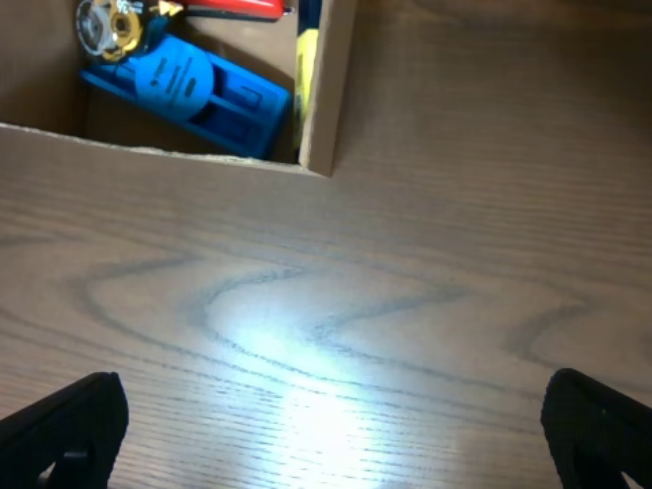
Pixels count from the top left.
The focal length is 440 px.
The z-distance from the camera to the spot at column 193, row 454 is 34.7 cm.
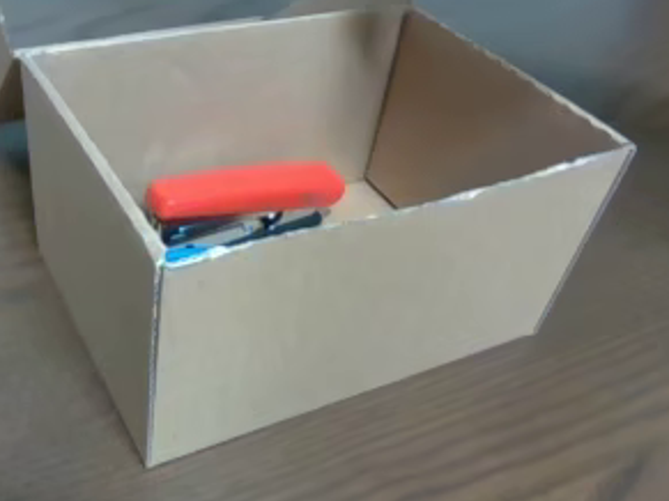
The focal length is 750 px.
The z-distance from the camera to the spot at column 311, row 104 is 37.9 cm.
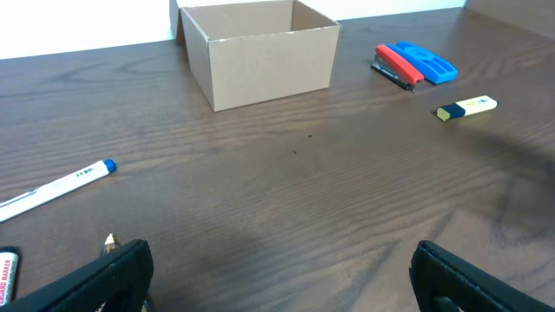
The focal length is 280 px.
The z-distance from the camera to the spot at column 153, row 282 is 22.1 cm.
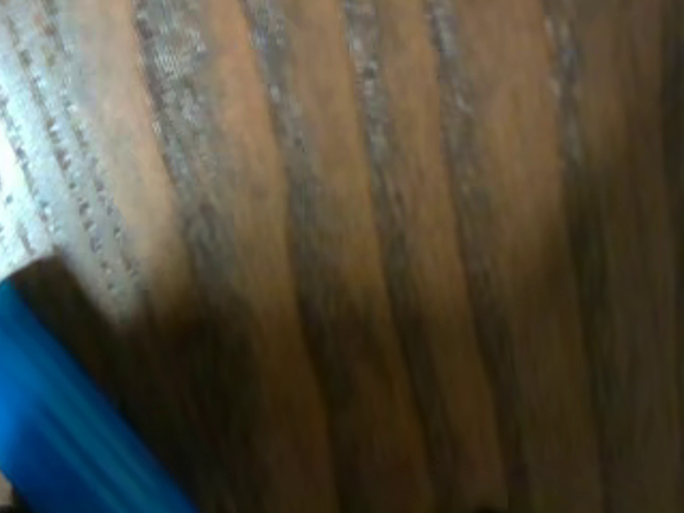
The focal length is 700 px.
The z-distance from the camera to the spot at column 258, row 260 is 8.4 cm.
